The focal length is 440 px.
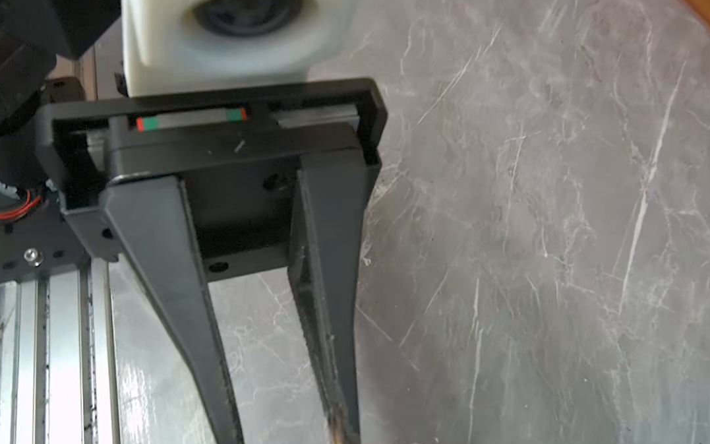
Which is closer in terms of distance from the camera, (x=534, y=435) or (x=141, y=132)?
(x=141, y=132)

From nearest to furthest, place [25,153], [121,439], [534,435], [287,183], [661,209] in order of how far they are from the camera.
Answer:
[287,183] < [121,439] < [534,435] < [25,153] < [661,209]

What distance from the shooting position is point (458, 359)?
0.325 metres

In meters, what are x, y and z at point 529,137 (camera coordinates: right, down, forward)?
(0.171, -0.076, 0.452)

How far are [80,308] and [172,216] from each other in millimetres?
270

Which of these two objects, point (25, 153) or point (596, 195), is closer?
point (25, 153)

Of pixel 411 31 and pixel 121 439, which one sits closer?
pixel 121 439

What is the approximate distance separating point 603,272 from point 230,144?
35.4 centimetres

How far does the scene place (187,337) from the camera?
110 millimetres

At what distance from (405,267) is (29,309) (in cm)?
28.6

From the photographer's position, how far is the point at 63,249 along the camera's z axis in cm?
33.8

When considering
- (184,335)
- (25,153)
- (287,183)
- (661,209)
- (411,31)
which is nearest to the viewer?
(184,335)

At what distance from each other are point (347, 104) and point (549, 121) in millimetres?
383

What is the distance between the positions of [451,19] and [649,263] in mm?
331

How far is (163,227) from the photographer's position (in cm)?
11.4

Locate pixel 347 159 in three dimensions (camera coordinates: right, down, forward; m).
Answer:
(-0.002, -0.017, 0.133)

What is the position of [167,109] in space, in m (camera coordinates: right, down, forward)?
(-0.053, -0.029, 0.127)

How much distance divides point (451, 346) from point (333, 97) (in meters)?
0.237

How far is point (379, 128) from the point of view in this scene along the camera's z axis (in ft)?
0.498

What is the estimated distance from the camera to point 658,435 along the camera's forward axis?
307 mm

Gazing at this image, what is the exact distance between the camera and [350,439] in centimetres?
11.2

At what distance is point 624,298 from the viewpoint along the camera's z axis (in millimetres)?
364

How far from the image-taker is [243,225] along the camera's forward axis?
0.155 meters
